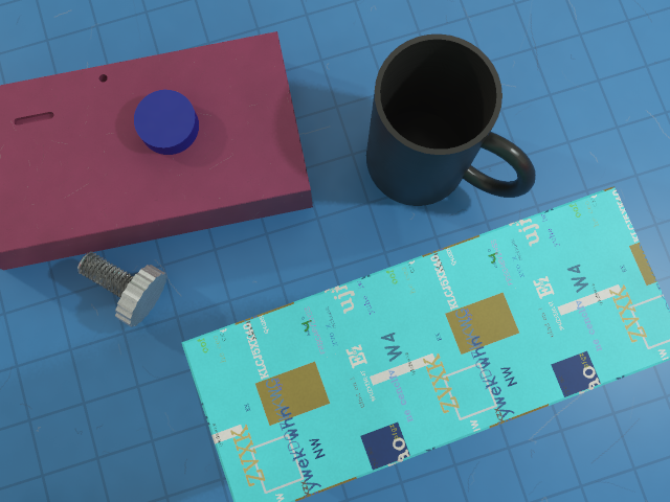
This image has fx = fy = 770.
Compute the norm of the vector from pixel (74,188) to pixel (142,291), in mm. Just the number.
74
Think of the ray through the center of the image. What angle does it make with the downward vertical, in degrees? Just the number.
10
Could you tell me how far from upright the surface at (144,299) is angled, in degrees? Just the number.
1
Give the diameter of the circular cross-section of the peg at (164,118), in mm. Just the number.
36
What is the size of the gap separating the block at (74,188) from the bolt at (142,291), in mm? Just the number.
4
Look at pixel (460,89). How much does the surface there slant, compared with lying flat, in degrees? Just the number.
90
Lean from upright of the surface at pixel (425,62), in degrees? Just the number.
0
